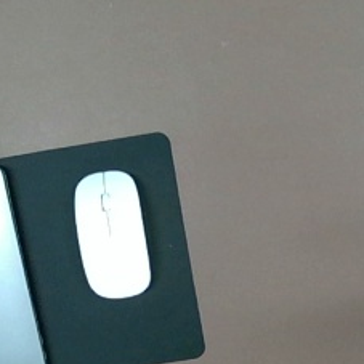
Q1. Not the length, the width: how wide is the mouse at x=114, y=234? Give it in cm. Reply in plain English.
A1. Approximately 5.8 cm.

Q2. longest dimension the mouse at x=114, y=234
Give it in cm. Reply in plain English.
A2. Maybe 11.4 cm.

